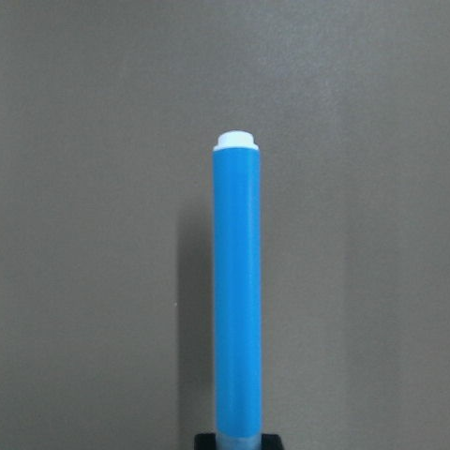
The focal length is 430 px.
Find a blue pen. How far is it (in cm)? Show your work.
Pixel: (235, 155)
Endpoints: (215, 290), (260, 290)
Span in the image = 260 - 215 = 45 px
Real span ≈ 1.4 cm
Depth = focal length * real span / span in the image = 430 * 1.4 / 45 = 13.4 cm
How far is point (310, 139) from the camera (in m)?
0.194
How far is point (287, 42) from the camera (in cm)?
19.4
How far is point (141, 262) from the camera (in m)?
0.193
